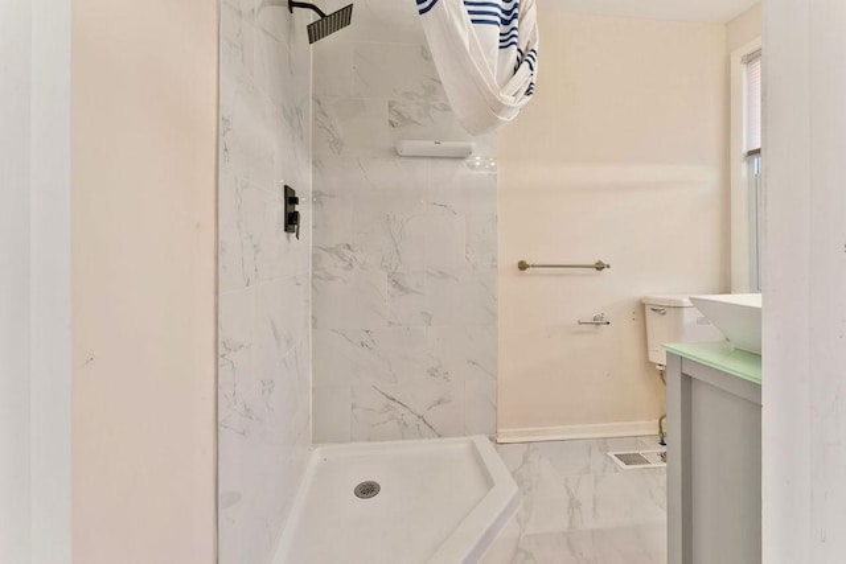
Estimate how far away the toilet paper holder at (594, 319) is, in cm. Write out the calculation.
Edges: (577, 322), (609, 320)
Physical span ≈ 19.1 cm
Span in the image = √((609 − 577)² + (322 − 320)²) = 32 px
Focal length ≈ 380 px
Distance from the camera = focal length × physical span / span in the image = 380 × 19.1 / 32 = 226.8 cm
